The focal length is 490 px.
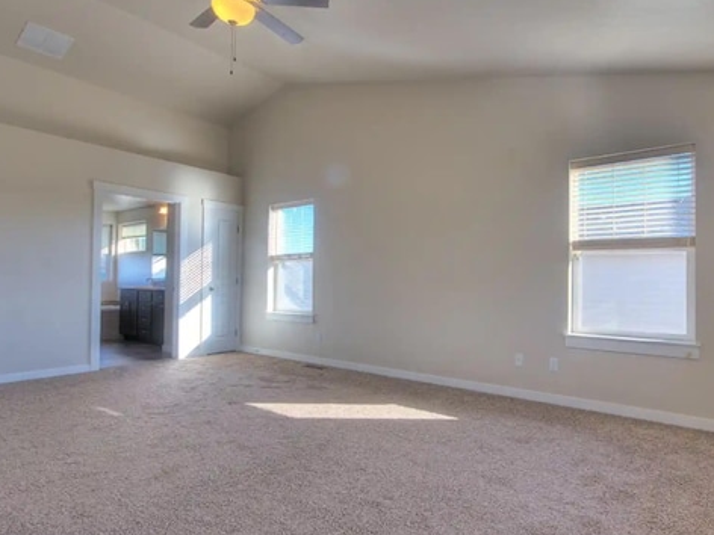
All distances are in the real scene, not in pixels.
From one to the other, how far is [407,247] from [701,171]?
2.62 m

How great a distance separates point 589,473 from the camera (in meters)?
2.72

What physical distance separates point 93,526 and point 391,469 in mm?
1473

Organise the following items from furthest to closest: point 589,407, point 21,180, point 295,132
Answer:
point 295,132
point 21,180
point 589,407

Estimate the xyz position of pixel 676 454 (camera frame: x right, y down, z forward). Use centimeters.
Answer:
(200, 117, 302)

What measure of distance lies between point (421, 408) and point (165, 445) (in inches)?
76.7

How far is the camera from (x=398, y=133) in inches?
207

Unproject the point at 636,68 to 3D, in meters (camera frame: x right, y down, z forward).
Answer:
(2.14, -1.52, 3.70)

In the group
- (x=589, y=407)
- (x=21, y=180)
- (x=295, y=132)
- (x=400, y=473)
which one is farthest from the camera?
(x=295, y=132)

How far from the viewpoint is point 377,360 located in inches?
214

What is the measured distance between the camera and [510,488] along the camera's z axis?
2520 mm

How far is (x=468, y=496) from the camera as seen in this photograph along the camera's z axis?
2432mm

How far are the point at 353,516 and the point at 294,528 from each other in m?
0.28

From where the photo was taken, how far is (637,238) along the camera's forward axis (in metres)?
3.81

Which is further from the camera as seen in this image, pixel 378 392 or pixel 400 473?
pixel 378 392

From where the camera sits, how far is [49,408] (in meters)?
3.94

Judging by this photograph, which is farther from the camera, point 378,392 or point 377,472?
point 378,392

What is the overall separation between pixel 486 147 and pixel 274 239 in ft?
10.4

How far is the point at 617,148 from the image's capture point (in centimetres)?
389

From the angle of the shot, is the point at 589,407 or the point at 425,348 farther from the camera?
the point at 425,348

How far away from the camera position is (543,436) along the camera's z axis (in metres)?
3.35

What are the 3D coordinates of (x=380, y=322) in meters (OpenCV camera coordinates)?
(0.26, 0.61, 5.41)

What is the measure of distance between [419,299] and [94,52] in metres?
4.21
